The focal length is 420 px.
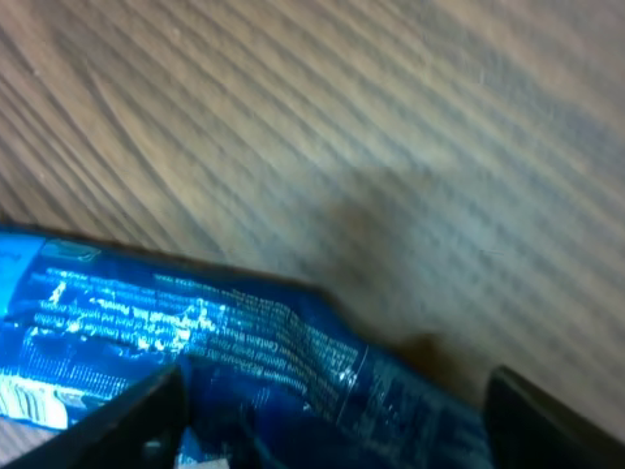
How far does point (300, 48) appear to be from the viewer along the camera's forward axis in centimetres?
13.5

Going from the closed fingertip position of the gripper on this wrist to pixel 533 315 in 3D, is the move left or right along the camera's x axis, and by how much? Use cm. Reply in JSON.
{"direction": "right", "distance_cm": 6.2}

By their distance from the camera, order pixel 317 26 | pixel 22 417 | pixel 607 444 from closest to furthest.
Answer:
pixel 607 444 < pixel 22 417 < pixel 317 26

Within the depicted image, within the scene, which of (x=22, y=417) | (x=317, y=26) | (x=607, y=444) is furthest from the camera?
(x=317, y=26)

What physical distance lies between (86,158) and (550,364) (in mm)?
161

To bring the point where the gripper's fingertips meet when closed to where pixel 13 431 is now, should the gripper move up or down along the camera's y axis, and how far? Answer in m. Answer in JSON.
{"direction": "down", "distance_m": 0.030}

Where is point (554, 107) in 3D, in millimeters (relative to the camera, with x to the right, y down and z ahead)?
(74, -39, 125)

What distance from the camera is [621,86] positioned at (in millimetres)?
123

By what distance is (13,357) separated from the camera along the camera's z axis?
0.349ft

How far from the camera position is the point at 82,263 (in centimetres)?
11.8

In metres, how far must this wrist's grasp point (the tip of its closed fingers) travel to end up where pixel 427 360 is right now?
0.04

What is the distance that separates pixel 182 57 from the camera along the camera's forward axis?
0.14m

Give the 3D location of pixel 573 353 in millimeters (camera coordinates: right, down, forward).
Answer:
(79, 36, 123)

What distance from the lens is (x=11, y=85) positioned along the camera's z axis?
5.74 inches

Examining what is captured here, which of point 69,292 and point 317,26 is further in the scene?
point 317,26

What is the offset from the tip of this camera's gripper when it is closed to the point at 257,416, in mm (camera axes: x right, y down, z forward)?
(-18, 9, 6)

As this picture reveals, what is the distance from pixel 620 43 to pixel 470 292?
89 mm

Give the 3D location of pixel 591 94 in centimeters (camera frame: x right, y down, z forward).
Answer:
(8.6, -4.3, 12.4)

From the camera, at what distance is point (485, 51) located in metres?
0.13

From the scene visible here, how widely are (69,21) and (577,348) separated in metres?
0.19

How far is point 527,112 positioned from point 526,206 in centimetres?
2.9

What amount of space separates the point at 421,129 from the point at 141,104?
9.1cm

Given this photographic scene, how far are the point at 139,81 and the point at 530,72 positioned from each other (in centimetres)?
12.5

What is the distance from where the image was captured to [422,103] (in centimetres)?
13.0

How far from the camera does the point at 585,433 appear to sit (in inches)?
2.39

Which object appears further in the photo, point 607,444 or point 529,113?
point 529,113
